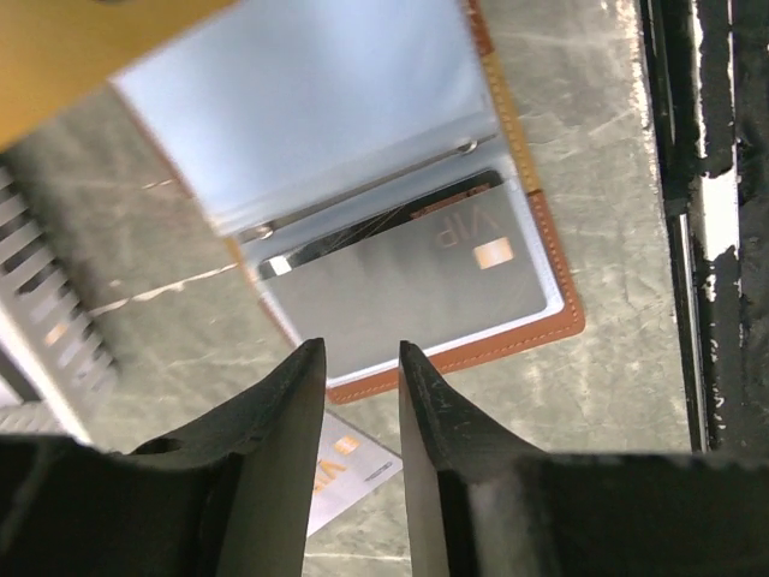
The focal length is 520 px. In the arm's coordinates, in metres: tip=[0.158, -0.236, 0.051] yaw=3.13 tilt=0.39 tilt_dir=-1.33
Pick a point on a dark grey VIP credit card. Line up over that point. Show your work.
Dark grey VIP credit card: at (431, 281)
Spot straight below the gripper: (379, 281)
Offset right in the image ≈ 0.019 m
Offset up in the image ≈ 0.000 m
Image right, in the arm's axes = (cos(yaw), sin(yaw)) = (cos(3.13), sin(3.13)) = (-1.000, 0.012)
Image up, in the arm's axes = (-sin(yaw), cos(yaw)) = (-0.012, -1.000)
Move = offset right · image right + offset up · image up = 0.019 · (-1.000, 0.012) + 0.000 · (-0.012, -1.000) = (-0.019, 0.000) m
Target = tip + move = (0.158, -0.236) + (-0.019, 0.000) = (0.139, -0.236) m
Distance to move = √((-0.019)² + 0.000²) = 0.019 m
Lined up to begin with (within 0.02 m)? 0.019 < 0.02, so yes
